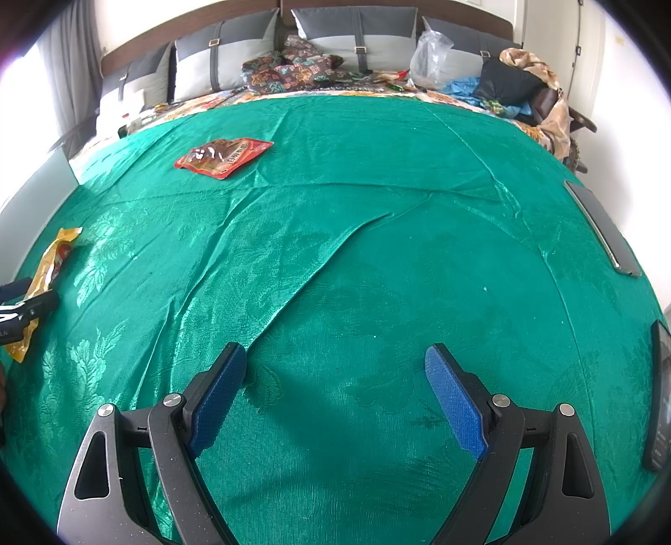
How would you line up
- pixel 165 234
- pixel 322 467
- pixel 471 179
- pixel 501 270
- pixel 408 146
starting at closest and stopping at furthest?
pixel 322 467
pixel 501 270
pixel 165 234
pixel 471 179
pixel 408 146

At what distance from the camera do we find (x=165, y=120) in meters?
0.702

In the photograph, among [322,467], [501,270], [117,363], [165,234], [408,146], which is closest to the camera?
[322,467]

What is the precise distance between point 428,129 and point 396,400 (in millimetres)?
345

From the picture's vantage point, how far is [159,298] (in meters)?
0.139

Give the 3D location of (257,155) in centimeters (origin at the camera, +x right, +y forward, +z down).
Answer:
(-7.7, 23.9, -12.7)

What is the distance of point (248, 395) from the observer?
0.106 m

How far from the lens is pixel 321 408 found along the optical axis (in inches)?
4.08

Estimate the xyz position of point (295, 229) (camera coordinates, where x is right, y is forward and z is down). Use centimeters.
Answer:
(-2.5, 17.2, -3.3)

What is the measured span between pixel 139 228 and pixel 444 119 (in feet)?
1.483

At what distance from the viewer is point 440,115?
1.174 feet

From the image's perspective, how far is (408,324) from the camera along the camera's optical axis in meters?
0.128

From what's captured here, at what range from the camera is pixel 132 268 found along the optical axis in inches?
6.12

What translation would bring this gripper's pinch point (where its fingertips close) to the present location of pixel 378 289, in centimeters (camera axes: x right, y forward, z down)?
(2.4, 1.2, -3.0)

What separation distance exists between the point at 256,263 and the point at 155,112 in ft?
4.066

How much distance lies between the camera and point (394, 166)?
0.744ft

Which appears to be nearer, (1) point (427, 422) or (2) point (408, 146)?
(1) point (427, 422)

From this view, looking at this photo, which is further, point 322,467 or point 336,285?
point 336,285

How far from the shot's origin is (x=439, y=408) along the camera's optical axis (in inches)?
3.95

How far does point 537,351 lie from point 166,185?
35.2cm

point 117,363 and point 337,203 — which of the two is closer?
point 117,363

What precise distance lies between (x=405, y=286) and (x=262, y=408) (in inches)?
3.88

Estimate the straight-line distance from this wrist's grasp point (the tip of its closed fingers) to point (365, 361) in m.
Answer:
0.019

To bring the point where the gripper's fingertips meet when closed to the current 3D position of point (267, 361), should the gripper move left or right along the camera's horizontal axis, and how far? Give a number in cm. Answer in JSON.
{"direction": "left", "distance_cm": 3.2}

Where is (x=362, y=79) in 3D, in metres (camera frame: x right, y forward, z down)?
(0.108, 0.730, -0.718)

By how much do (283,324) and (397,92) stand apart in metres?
0.942

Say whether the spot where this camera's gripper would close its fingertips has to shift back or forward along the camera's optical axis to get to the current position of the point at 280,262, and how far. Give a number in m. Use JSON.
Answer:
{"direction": "forward", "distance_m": 0.025}
